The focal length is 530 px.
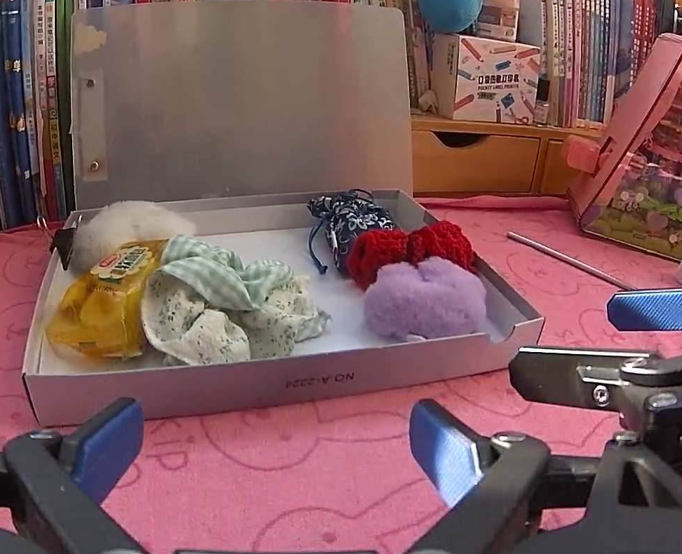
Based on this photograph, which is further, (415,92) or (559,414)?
(415,92)

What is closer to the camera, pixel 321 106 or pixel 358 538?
pixel 358 538

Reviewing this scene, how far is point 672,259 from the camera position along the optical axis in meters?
0.51

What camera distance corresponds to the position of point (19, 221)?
1.397 feet

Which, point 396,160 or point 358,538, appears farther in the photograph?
point 396,160

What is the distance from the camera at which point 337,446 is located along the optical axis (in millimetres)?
250

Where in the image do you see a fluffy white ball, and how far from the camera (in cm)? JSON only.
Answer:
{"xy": [128, 227], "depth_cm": 36.5}

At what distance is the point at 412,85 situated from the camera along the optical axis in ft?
1.92

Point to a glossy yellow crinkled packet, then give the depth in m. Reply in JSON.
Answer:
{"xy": [99, 307], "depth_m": 0.258}

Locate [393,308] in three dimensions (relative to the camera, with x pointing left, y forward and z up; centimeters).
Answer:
(-3.2, 31.8, -1.9)

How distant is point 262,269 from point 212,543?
15.9 centimetres

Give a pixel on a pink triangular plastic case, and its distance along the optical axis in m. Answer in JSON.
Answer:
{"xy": [664, 153], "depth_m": 0.482}

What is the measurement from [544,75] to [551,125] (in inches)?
2.53

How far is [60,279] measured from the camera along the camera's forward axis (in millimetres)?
328

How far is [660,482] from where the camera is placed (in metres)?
0.08

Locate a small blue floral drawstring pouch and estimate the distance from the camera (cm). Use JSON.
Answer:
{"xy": [349, 224], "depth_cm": 41.4}

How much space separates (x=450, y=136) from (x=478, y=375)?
0.33 meters

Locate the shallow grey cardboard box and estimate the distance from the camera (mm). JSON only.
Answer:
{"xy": [208, 388], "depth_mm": 249}

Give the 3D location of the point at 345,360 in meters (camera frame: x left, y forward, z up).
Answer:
(-0.003, 0.266, -0.043)

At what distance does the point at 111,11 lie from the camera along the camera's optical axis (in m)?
0.39

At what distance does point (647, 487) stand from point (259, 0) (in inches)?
18.78

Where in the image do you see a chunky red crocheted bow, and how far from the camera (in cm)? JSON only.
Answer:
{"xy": [409, 252], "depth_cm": 36.9}

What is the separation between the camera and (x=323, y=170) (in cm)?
49.1
